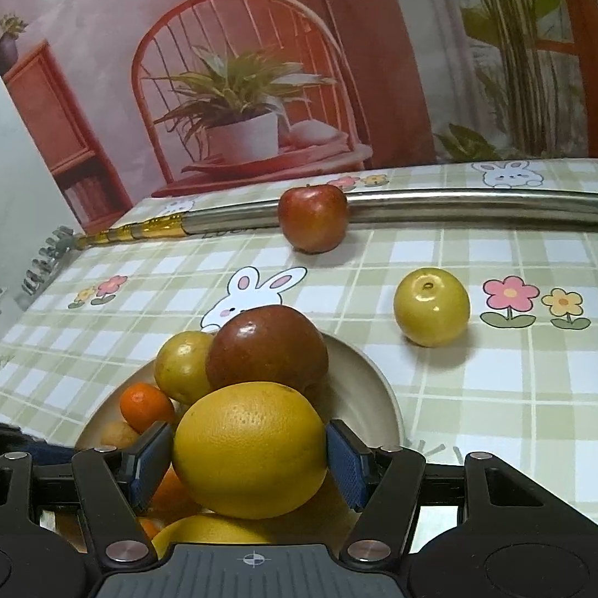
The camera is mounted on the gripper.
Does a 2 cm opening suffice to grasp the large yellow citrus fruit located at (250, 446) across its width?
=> No.
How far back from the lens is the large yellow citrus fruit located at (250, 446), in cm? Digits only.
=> 11.8
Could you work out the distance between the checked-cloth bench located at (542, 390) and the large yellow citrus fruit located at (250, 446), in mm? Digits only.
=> 173
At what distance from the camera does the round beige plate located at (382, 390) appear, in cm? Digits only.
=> 19.5
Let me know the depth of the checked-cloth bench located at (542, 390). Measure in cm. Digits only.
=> 18.3
